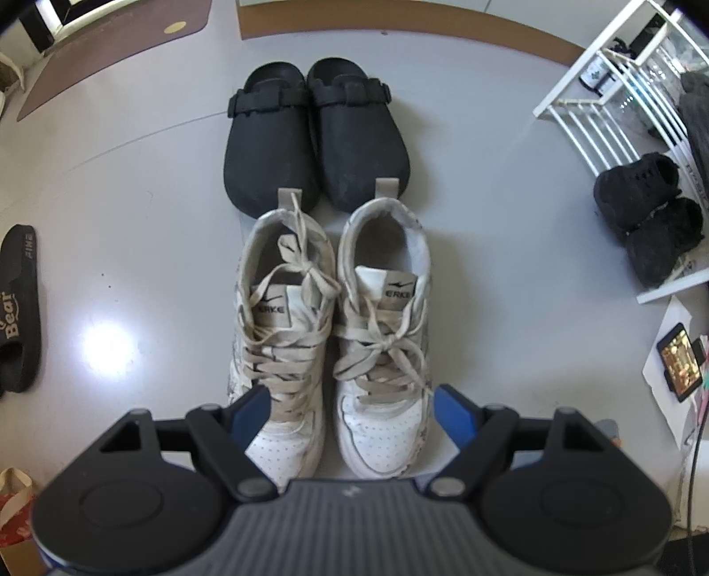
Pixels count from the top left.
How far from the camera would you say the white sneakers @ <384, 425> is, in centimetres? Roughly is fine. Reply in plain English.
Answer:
The white sneakers @ <384, 425> is at a depth of 29 cm.
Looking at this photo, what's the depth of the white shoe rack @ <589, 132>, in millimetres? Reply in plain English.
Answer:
The white shoe rack @ <589, 132> has a depth from the camera of 480 mm.
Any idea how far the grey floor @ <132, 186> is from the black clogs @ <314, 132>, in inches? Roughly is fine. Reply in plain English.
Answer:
The black clogs @ <314, 132> lies at a distance from the grey floor @ <132, 186> of about 11 in.
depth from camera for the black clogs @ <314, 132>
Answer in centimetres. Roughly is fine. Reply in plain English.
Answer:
The camera sees the black clogs @ <314, 132> at a depth of 37 cm.
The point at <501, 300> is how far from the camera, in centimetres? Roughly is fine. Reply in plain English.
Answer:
From the viewpoint of this photo, the point at <501, 300> is 39 cm away.
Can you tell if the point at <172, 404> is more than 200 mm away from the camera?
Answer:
Yes.
